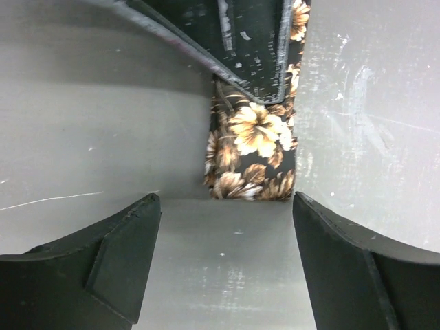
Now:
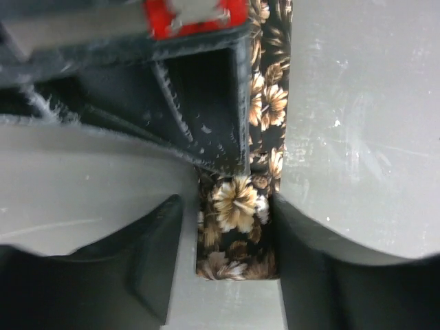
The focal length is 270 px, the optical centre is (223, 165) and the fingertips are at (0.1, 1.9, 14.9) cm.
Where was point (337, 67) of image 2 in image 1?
[339, 40]
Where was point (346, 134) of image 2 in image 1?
[349, 107]
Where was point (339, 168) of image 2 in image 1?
[342, 141]
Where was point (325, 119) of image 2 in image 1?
[328, 91]
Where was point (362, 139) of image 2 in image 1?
[364, 112]
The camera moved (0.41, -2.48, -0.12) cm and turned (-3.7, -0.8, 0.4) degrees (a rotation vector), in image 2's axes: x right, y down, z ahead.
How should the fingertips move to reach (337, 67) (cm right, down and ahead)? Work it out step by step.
Same point in image 1: (339, 40)
Lens distortion: small
Corrected for the turn = (339, 40) rotated by (3.7, 0.8, -0.4) degrees = (346, 16)
Parallax in y = 16 - 67 = -51 px
Pixels from centre = 16 - 165 = -149 px
Depth = (focal length × move down - pixels from centre × move ahead) / parallax = (270 × (-2.48) - (-149) × (-0.12)) / (-51) = (-669.6 - 17.88) / (-51) = -687.48 / (-51) = 13.5 cm
Right of the camera = (x - centre x) × depth / focal length = (337 - 223) × 13.5 / 270 = 5.7 cm
Down from the camera = (y - centre y) × depth / focal length = (67 - 165) × 13.5 / 270 = -4.9 cm
Offset = (right, down, depth) - fingertips = (5.7, -4.9, 13.5) - (0.1, 1.9, 14.9) = (5.6, -6.8, -1.4) cm
Is that point where the fingertips would close? no
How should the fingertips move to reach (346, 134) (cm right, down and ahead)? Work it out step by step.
Same point in image 1: (349, 107)
Lens distortion: small
Corrected for the turn = (349, 107) rotated by (3.7, 0.8, -0.4) degrees = (355, 87)
Parallax in y = 87 - 134 = -47 px
Pixels from centre = 87 - 165 = -78 px
Depth = (focal length × move down - pixels from centre × move ahead) / parallax = (270 × (-2.48) - (-78) × (-0.12)) / (-47) = (-669.6 - 9.36) / (-47) = -678.96 / (-47) = 14.4 cm
Right of the camera = (x - centre x) × depth / focal length = (346 - 223) × 14.4 / 270 = 6.6 cm
Down from the camera = (y - centre y) × depth / focal length = (134 - 165) × 14.4 / 270 = -1.7 cm
Offset = (right, down, depth) - fingertips = (6.6, -1.7, 14.4) - (0.1, 1.9, 14.9) = (6.5, -3.6, -0.5) cm
Is that point where the fingertips would close? no
